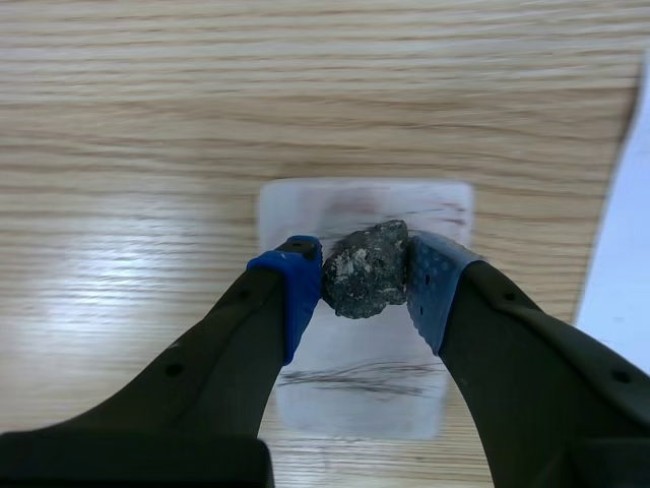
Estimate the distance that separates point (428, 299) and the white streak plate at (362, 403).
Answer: 5.3 cm
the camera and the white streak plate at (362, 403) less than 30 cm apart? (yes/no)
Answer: yes
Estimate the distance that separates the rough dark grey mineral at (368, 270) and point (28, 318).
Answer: 14.1 cm
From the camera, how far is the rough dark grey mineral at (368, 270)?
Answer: 13.1 cm
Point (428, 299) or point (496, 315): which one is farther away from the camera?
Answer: point (428, 299)
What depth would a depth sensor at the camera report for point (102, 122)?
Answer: 12.5 cm
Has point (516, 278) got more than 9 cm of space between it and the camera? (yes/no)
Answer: yes
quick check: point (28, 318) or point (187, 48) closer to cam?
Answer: point (187, 48)
